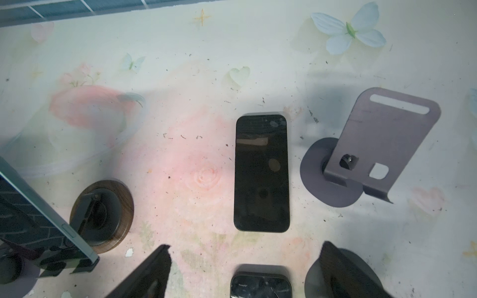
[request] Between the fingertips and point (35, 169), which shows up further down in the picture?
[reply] the fingertips
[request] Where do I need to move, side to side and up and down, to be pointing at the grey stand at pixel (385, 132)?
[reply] right: 124 millimeters; up: 39 millimeters
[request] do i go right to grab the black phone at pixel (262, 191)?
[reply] yes
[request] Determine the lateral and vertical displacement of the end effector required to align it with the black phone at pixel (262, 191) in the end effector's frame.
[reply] right: 29 millimeters; down: 53 millimeters
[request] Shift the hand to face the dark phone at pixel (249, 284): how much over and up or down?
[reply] right: 9 millimeters; down: 129 millimeters
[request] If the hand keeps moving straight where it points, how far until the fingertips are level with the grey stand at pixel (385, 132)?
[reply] 74 millimeters
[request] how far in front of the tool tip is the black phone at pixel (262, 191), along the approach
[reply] 117 millimeters
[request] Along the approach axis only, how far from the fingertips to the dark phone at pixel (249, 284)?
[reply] 51 millimeters
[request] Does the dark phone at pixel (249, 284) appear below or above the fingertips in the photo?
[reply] below
